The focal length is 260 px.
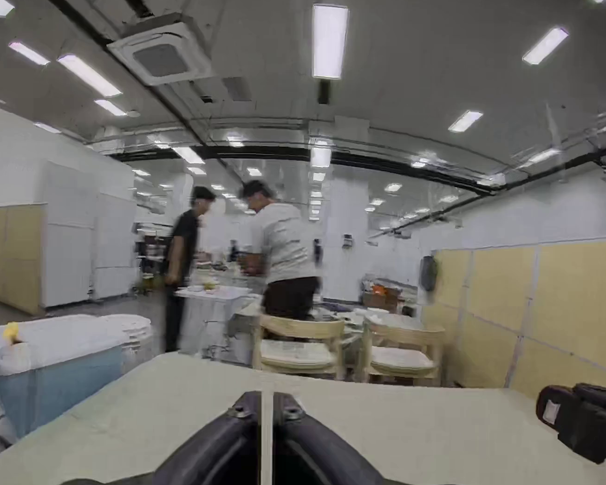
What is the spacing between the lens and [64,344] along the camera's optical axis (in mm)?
602

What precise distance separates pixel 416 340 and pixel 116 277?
13.517ft

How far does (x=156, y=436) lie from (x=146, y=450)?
68 mm

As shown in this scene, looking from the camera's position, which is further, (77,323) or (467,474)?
(77,323)

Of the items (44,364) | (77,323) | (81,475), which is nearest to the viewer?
(81,475)

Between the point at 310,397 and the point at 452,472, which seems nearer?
the point at 452,472

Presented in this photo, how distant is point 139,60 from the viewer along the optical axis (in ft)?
7.758

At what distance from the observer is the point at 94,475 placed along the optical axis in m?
0.303

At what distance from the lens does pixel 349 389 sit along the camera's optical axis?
42.25 inches

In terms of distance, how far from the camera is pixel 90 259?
2.906 metres

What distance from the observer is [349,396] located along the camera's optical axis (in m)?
1.000

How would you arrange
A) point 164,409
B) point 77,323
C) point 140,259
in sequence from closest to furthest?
point 164,409, point 77,323, point 140,259

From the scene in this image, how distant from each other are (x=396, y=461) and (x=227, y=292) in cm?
166.7

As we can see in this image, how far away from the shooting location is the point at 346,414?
33.22 inches

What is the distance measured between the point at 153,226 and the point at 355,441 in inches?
187.18

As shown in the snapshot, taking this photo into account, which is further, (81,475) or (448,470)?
(448,470)

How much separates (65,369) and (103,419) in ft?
0.647

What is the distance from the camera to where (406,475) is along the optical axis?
0.512 metres

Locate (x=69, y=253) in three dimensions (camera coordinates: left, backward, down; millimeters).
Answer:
(3017, -2540, 41)

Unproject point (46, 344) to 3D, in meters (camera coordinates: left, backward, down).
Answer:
(0.861, -0.552, 0.318)

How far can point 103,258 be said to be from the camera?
124.32 inches

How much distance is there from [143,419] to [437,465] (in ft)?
3.060

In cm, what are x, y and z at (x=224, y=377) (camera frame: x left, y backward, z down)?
(33.3, -100.7, 58.2)
